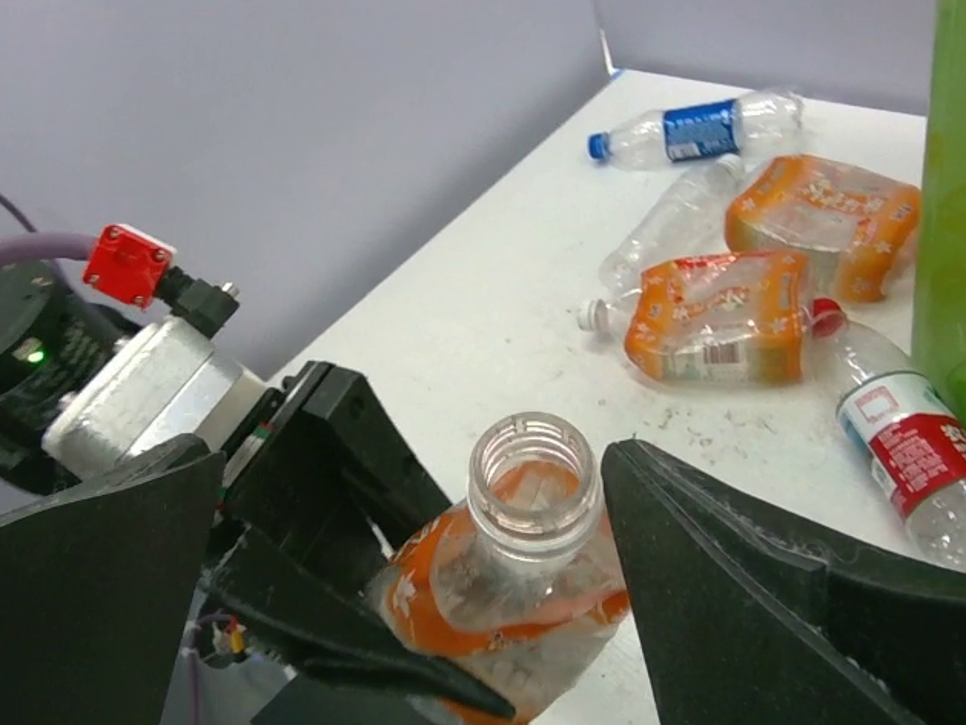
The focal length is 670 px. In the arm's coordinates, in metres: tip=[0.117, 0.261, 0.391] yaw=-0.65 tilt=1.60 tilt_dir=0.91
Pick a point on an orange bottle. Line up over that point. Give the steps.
Orange bottle: at (496, 592)
Where the gripper would land: (471, 529)
Offset right in the picture ~ 0.001 m
Offset up in the picture ~ -0.012 m
Picture right, in the arm's axes = (cos(yaw), sin(yaw)) = (cos(-0.65), sin(-0.65)) = (0.796, -0.605)
Picture up, in the arm's axes = (-sin(yaw), cos(yaw)) = (0.605, 0.796)
Move = offset right * picture right + offset up * picture up = 0.001 * (0.796, -0.605) + (-0.012) * (0.605, 0.796) = (-0.006, -0.010) m
New position = tip + move = (0.117, 0.261) + (-0.006, -0.010) = (0.111, 0.251) m
Length of the move = sqrt((-0.006)**2 + (-0.010)**2) = 0.012 m
Lined up to begin with (within 0.02 m)? 0.012 < 0.02, so yes
